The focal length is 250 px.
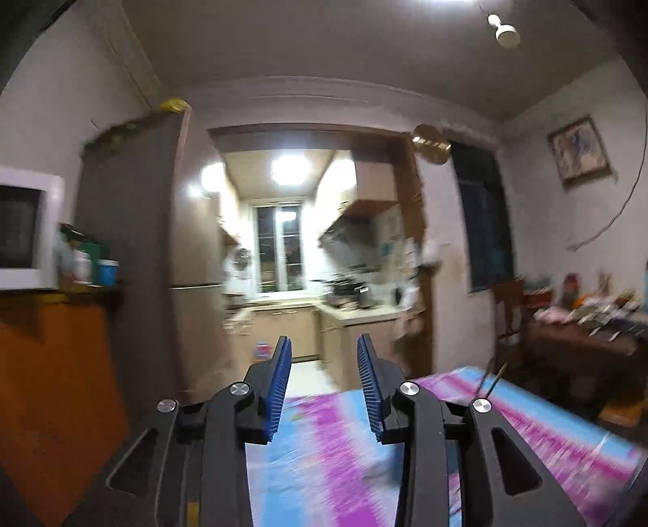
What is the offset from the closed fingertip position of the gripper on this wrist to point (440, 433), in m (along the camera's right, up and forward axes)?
(0.036, -0.013, -0.072)

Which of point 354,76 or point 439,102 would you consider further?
point 439,102

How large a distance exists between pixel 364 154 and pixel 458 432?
207.5 centimetres

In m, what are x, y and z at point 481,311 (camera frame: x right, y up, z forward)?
(1.273, -0.287, 1.696)

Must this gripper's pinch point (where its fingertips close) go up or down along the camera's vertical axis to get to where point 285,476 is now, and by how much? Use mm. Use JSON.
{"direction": "down", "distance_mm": 354}

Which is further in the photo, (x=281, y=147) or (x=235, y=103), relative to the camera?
(x=281, y=147)

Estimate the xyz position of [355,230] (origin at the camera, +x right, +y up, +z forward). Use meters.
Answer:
(0.332, 0.465, 2.485)

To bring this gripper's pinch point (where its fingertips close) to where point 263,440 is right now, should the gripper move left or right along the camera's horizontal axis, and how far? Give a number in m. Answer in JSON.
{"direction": "left", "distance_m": 0.020}

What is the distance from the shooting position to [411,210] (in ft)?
5.60

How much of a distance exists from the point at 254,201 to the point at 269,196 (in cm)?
24.5

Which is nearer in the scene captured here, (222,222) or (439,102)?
(439,102)

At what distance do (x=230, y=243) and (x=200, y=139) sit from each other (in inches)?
95.78

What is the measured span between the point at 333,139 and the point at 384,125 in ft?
1.31

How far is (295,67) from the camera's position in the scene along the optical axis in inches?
50.59

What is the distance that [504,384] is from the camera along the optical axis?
57.7cm

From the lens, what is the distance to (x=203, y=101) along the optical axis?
4.313 ft

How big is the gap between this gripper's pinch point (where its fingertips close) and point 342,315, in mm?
1864

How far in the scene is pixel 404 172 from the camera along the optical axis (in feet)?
5.59

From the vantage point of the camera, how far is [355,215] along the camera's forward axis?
7.574 feet

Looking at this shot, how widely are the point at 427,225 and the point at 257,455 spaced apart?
1.63 m

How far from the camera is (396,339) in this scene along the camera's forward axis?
1.77 meters

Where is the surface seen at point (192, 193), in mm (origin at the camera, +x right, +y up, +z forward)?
(-512, 323, 849)

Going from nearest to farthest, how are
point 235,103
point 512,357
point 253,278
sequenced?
point 235,103 < point 512,357 < point 253,278

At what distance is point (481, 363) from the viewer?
1696 millimetres

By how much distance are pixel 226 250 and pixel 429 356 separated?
294.1 cm

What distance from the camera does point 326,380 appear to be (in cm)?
251.8

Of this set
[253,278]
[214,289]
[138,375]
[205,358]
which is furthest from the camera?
[253,278]
